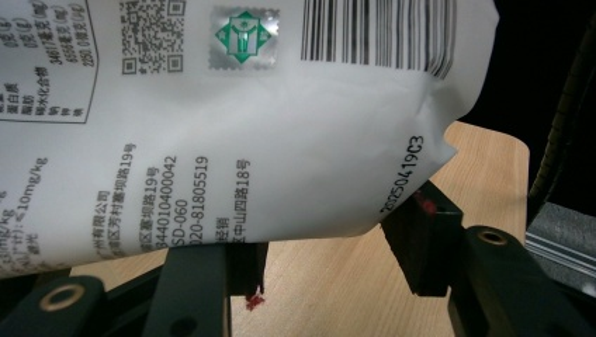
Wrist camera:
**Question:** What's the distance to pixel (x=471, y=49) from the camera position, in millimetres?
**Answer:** 62

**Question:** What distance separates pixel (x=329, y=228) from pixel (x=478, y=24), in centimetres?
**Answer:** 5.1

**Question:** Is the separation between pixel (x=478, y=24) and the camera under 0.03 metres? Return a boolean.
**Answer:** false

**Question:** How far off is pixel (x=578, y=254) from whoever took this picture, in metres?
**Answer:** 0.930

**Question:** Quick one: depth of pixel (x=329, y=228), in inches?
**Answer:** 2.6

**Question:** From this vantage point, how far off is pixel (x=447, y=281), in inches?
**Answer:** 2.9

